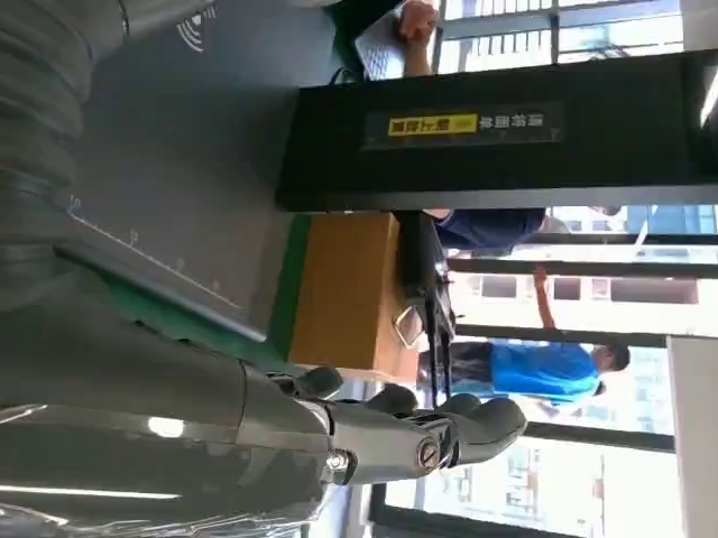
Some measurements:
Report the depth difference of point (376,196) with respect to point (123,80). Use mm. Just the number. 147
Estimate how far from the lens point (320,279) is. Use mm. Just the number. 630
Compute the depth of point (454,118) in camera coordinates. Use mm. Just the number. 479
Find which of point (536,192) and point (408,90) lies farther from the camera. point (408,90)
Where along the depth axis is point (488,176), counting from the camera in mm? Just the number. 446
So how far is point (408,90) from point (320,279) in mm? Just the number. 256
